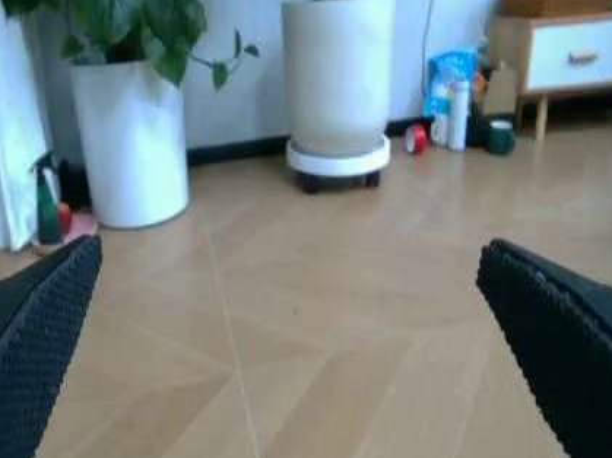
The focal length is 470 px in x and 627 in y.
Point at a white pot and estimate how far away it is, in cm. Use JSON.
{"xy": [130, 113], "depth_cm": 148.8}
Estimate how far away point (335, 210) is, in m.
1.624
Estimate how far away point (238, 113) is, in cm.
209.4
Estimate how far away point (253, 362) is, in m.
1.014
